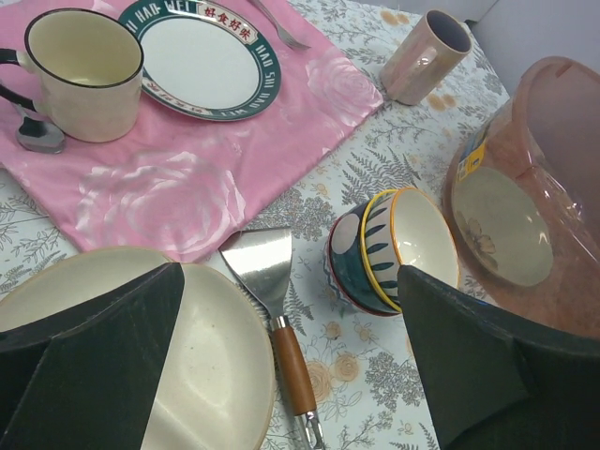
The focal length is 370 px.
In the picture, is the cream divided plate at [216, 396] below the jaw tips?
Yes
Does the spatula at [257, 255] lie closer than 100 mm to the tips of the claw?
No
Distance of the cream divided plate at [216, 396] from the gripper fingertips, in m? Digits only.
0.197
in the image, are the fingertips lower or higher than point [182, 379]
Higher
